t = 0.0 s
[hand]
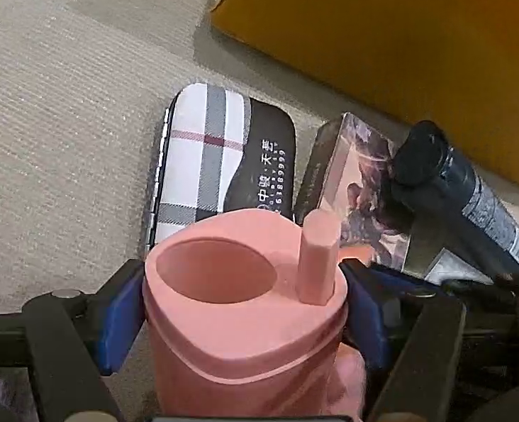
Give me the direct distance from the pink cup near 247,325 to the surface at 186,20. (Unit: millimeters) 171
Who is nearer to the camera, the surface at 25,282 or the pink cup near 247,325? pink cup near 247,325
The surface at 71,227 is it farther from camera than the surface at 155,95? nope
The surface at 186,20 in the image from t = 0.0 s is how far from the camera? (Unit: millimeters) 242
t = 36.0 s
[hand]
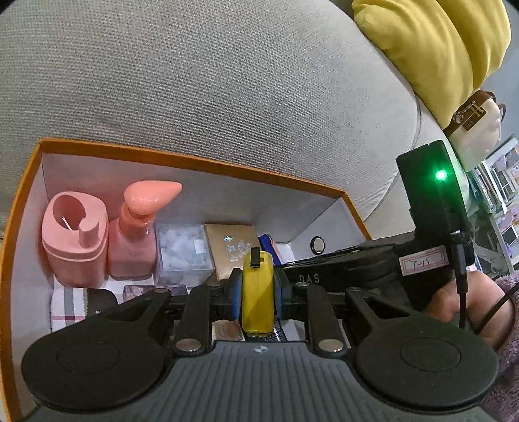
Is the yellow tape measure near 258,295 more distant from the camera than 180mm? nope
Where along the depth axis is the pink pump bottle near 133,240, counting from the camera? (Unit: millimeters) 152
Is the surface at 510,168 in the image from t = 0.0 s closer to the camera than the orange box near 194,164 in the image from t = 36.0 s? nope
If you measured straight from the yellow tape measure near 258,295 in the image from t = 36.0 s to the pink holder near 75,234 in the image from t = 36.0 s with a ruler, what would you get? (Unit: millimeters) 116
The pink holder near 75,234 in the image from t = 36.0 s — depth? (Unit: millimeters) 117
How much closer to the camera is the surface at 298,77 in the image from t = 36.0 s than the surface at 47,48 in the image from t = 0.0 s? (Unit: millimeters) 30
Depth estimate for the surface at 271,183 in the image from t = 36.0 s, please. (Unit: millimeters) 200
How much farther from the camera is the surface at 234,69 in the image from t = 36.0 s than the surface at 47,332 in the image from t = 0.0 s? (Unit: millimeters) 59
